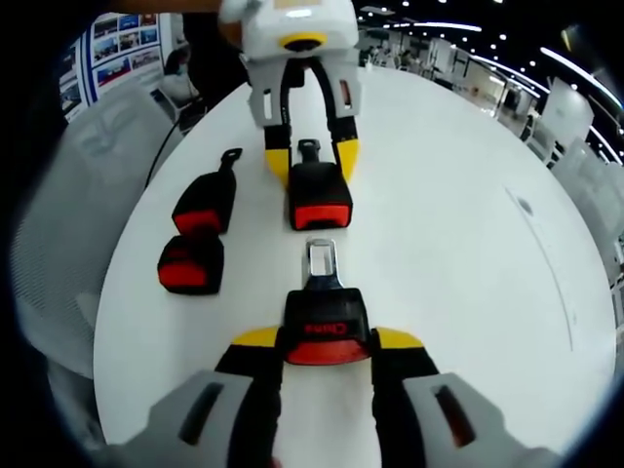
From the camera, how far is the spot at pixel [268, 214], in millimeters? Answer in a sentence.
The camera is separated from the spot at pixel [268, 214] by 185mm.
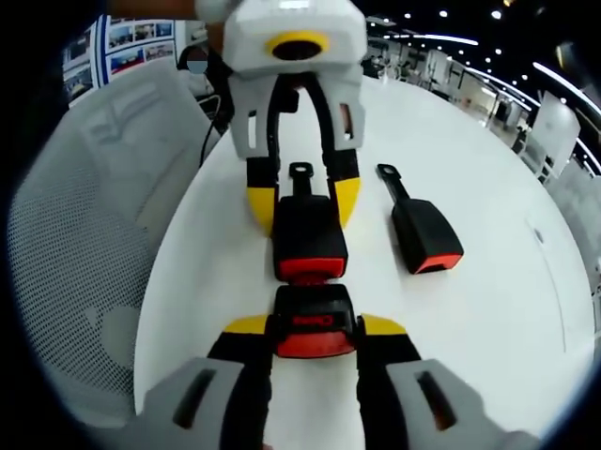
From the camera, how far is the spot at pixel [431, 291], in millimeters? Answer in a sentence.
The camera is separated from the spot at pixel [431, 291] by 138mm.
